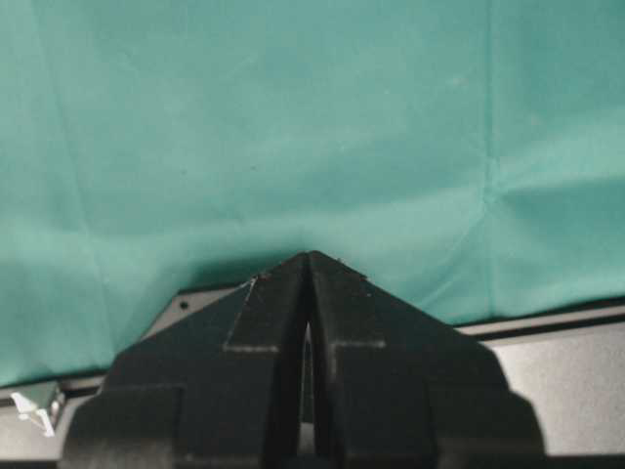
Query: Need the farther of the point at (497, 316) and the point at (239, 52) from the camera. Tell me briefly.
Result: the point at (497, 316)
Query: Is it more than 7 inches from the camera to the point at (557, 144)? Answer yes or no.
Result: Yes
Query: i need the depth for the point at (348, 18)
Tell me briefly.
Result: 13.6 inches, roughly.
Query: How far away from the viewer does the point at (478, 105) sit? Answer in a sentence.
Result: The camera is 14.7 inches from the point at (478, 105).
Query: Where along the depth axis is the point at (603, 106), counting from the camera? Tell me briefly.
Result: 15.1 inches from the camera.
